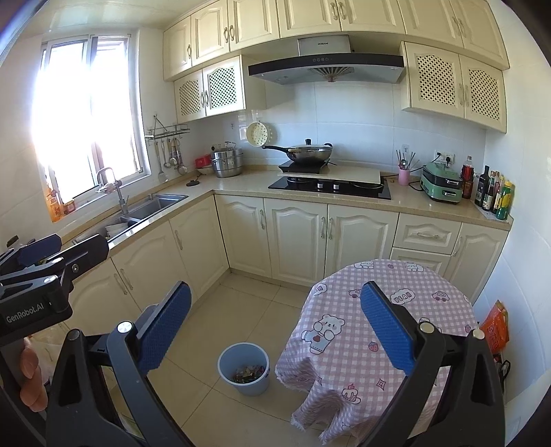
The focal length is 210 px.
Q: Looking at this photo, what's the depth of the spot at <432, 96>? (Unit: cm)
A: ~80.1 cm.
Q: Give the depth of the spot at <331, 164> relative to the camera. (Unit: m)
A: ~1.514 m.
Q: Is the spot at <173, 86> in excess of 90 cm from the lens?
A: Yes.
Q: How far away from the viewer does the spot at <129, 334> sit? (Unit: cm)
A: ~6.6 cm.
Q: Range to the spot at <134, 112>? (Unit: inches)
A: ~50.6 in.
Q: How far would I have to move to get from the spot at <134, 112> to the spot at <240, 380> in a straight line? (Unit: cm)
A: ~204.1 cm.
